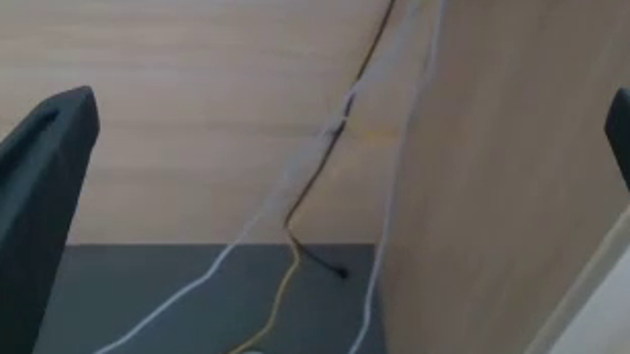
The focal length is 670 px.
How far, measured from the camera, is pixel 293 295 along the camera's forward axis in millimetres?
1185

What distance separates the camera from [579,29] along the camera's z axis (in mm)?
522

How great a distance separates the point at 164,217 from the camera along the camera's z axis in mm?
1179

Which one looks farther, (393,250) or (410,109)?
(393,250)

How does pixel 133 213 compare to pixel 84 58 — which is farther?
pixel 133 213

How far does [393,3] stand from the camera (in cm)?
85.9

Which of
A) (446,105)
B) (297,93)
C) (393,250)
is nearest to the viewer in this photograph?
(446,105)

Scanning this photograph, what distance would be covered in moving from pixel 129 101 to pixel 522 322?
24.31 inches

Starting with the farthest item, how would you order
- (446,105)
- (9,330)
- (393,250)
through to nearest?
1. (393,250)
2. (446,105)
3. (9,330)

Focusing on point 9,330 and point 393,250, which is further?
point 393,250

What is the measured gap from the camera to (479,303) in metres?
0.75

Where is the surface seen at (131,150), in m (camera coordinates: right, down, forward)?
(-0.287, -0.041, 1.047)

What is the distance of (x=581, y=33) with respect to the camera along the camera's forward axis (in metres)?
0.52

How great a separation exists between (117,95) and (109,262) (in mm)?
360

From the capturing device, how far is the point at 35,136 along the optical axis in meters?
0.11

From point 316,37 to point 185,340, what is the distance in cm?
55.3

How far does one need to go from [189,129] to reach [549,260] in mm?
603

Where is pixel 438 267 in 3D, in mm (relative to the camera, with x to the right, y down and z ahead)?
(157, 116, 885)

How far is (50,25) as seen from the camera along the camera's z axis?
2.823 ft

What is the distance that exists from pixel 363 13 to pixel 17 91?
49.5 centimetres

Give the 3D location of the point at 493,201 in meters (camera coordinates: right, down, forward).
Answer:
(0.182, 0.025, 0.702)

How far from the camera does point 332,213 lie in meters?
1.19

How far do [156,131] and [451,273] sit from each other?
0.48 meters
